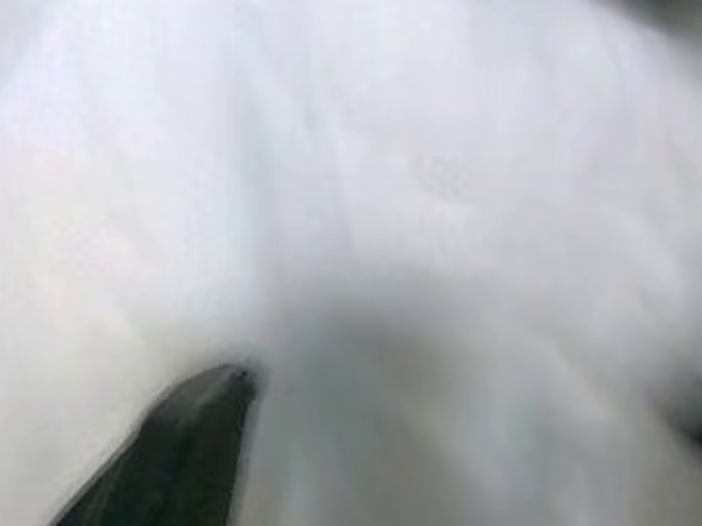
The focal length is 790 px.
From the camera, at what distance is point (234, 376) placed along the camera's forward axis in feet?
0.350

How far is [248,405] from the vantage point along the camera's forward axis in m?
0.113

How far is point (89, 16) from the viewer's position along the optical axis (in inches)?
7.39

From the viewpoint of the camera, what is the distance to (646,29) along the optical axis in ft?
0.671

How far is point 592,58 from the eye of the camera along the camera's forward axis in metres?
0.196

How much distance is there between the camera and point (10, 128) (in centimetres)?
17.6

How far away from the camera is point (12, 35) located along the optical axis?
0.187 meters

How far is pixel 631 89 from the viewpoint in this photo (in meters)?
0.198

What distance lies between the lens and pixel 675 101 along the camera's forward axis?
204 millimetres
